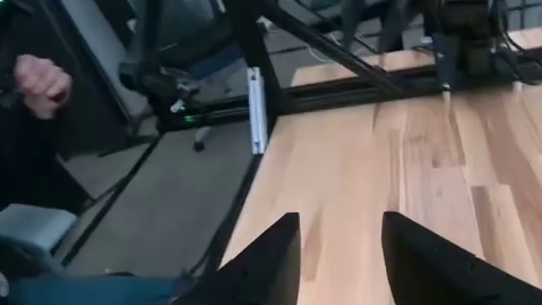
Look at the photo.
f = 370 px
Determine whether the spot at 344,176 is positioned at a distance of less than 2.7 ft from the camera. Yep
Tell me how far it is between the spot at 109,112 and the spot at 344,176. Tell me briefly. Best guess: 8 ft.
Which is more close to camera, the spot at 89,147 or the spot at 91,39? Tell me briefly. The spot at 91,39, I think.
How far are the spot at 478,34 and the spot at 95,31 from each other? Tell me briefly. 8 ft
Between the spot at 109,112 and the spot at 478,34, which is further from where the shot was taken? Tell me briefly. The spot at 109,112 lies farther out.
